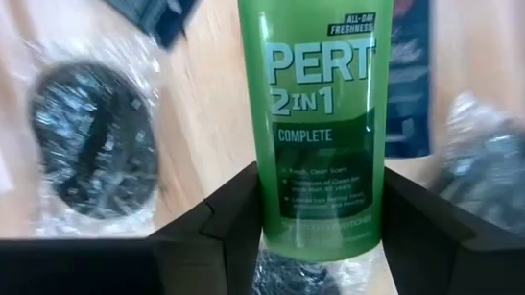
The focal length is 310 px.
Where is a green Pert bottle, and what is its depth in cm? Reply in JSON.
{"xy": [315, 2], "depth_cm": 6.8}
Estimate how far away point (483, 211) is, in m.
0.158
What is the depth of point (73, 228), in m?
0.202
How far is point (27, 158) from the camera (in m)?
0.199
